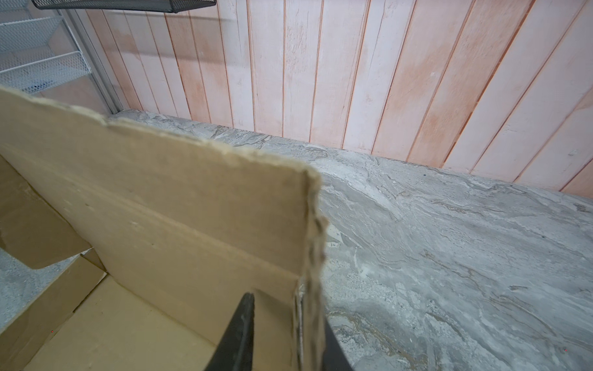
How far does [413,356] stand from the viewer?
10.15 inches

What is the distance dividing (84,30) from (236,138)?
19.37 inches

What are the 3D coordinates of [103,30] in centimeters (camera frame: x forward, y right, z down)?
(51.0, -49.9, -37.5)

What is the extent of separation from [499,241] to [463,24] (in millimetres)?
307

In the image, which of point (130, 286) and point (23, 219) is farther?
point (130, 286)

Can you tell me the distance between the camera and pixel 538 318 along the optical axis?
0.294 meters

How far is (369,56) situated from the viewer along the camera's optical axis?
39.7 centimetres

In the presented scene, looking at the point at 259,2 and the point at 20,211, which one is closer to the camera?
the point at 20,211

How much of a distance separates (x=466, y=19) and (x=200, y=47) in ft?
1.601

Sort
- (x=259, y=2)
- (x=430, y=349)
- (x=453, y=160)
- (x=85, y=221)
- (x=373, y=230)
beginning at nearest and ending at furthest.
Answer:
(x=85, y=221)
(x=430, y=349)
(x=373, y=230)
(x=259, y=2)
(x=453, y=160)

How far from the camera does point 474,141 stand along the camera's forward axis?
434mm

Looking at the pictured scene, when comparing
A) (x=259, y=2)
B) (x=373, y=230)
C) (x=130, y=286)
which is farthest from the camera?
(x=259, y=2)

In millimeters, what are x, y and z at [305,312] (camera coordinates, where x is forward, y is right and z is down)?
(72, 2, 38)

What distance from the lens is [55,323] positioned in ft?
0.699

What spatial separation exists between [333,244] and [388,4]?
0.359 metres

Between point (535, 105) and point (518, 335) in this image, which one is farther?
point (535, 105)

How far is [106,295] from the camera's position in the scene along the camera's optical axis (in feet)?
0.786

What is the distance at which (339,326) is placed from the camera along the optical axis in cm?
27.1

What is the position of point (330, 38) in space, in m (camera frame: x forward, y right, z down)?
(0.396, 0.059, -0.248)

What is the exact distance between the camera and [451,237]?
364mm

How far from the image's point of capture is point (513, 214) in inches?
15.72

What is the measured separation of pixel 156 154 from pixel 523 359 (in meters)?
0.390

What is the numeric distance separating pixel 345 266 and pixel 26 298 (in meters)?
0.433
